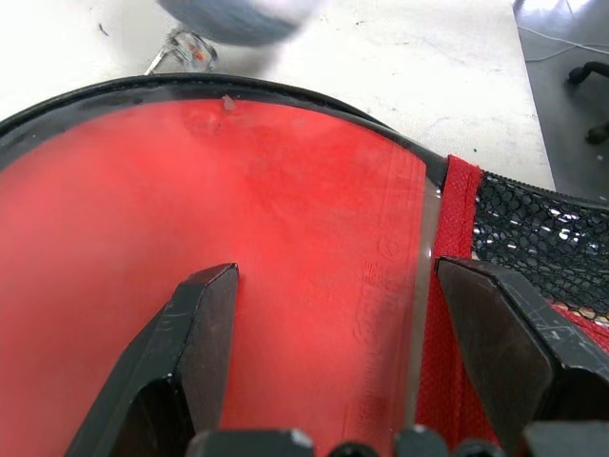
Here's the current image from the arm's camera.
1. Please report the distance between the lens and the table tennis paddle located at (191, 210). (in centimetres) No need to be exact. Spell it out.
Twelve centimetres
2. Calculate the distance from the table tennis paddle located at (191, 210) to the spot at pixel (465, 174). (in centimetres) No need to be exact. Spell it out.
Nine centimetres
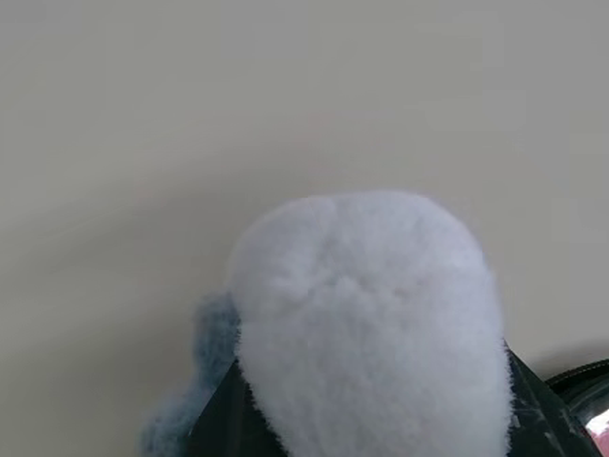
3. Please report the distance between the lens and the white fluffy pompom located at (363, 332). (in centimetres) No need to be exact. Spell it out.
Six centimetres
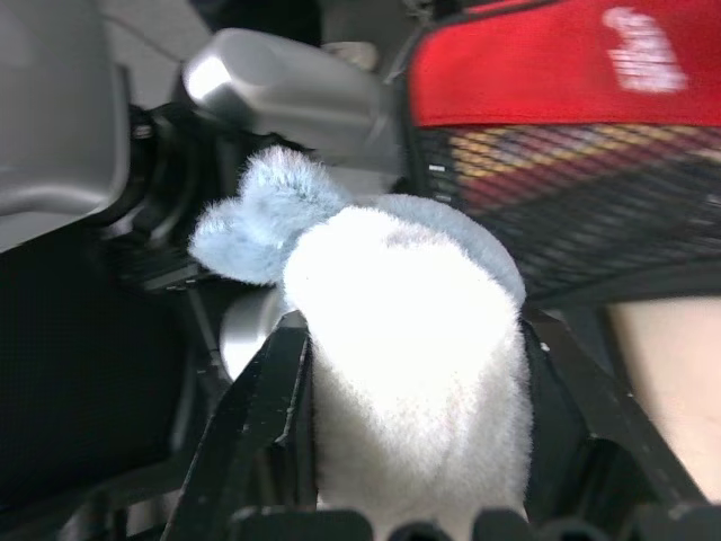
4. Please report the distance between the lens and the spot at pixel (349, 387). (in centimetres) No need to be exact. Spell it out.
Eight centimetres
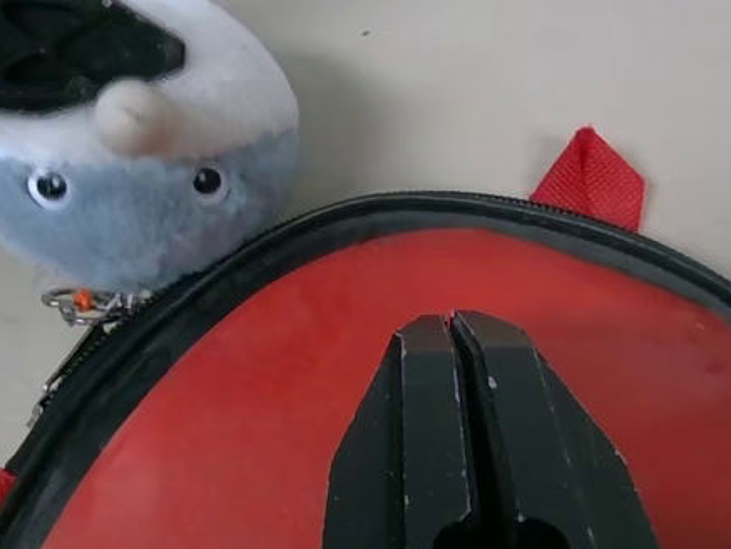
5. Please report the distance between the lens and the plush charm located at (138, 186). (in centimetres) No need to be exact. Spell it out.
Thirteen centimetres
